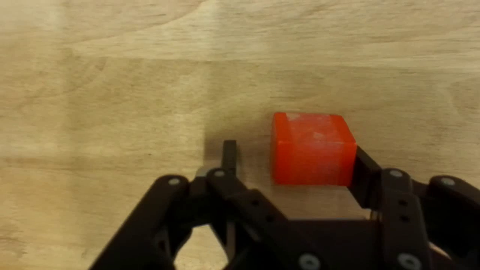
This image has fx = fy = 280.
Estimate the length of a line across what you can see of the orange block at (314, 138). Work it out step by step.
Actual size: about 4.2 cm
Edges: (313, 185), (315, 113)
Apparent size = sqrt((315 - 313)^2 + (185 - 113)^2) = 72 px
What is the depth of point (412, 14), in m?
0.146
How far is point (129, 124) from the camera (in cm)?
17.7
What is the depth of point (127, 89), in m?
0.171
